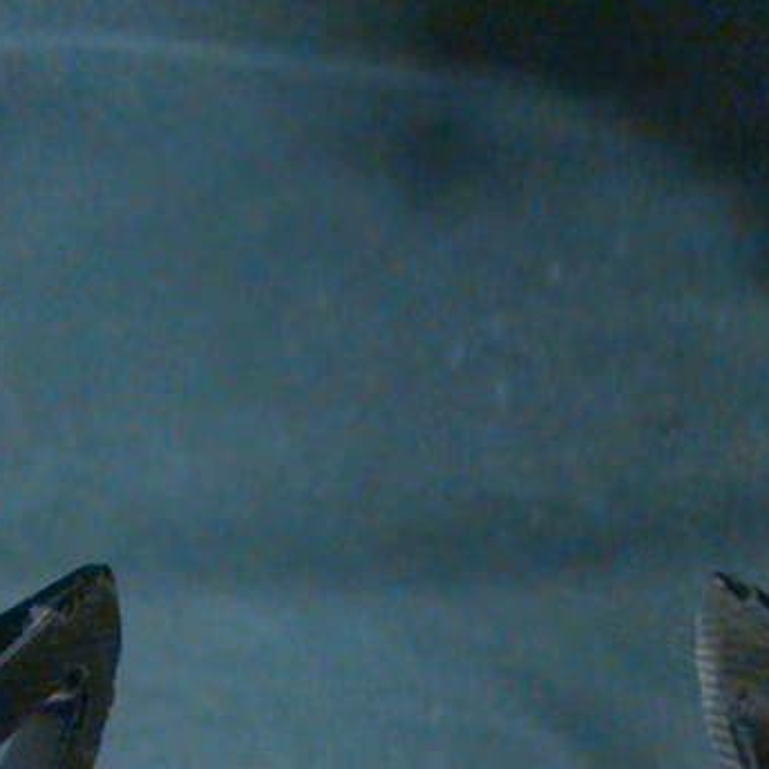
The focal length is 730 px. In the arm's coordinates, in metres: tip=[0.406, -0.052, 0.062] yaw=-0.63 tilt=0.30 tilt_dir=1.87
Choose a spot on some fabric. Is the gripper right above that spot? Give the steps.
Fabric: pixel (423, 302)
Going straight down, the gripper lands at: (487, 439)
Error right in the image ≈ -0.015 m
Error up in the image ≈ 0.030 m
Image right, in the arm's axes = (cos(yaw), sin(yaw)) = (cos(-0.63), sin(-0.63)) = (0.808, -0.589)
Image up, in the arm's axes = (-sin(yaw), cos(yaw)) = (0.589, 0.808)
Move = error right × image right + error up × image up = -0.015 × (0.808, -0.589) + 0.030 × (0.589, 0.808) = (0.006, 0.033) m
New position = tip + move = (0.406, -0.052) + (0.006, 0.033) = (0.412, -0.019) m
Length of the move = √(0.006² + 0.033²) = 0.034 m
Lined up (within 0.02 m)? 0.034 ≥ 0.02, so no
